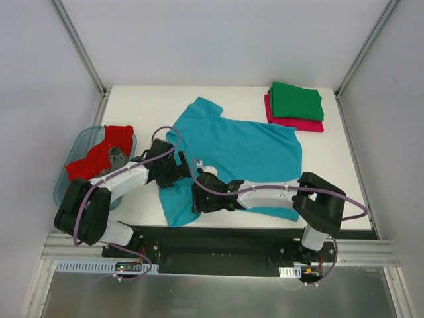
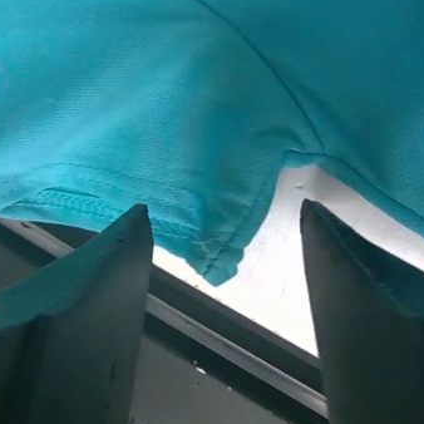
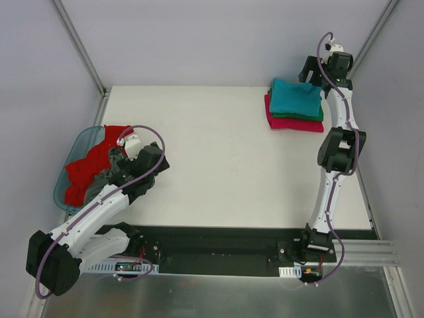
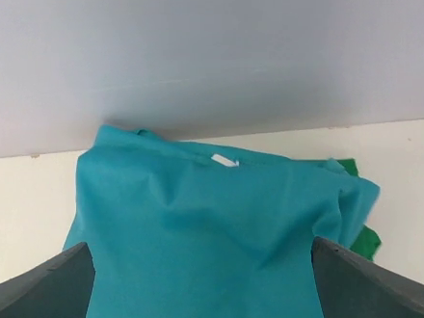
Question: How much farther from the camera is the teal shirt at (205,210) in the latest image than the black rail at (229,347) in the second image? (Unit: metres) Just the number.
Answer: 0.077

